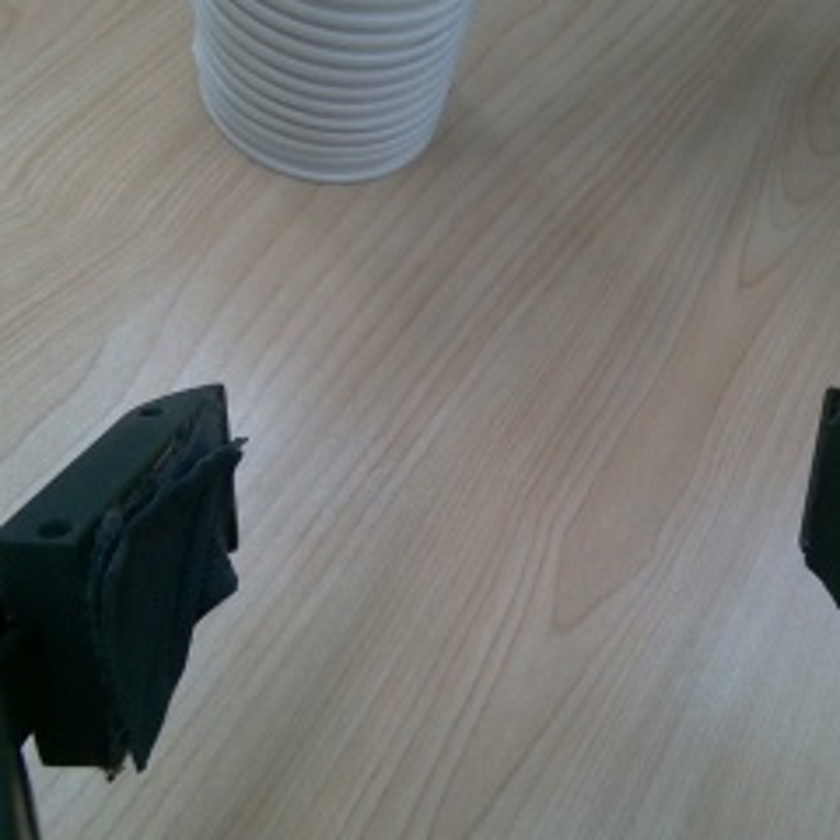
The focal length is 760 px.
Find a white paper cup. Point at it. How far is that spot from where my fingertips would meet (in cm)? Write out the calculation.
Where the fingertips would meet: at (512, 434), depth ≈ 11.2 cm
White paper cup: at (323, 71), depth ≈ 18.3 cm
Ahead = object depth - fingertip depth = 18.3 - 11.2 = 7.1 cm
Right of the fingertips ≈ -3.9 cm
Down from the fingertips ≈ -8.6 cm
Straight-line distance = √(ahead² + right² + down²) = √(7.1² + (-3.9)² + (-8.6)²) = 11.8 cm
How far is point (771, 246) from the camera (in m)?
0.25
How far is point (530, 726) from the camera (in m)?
0.17
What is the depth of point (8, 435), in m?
0.17
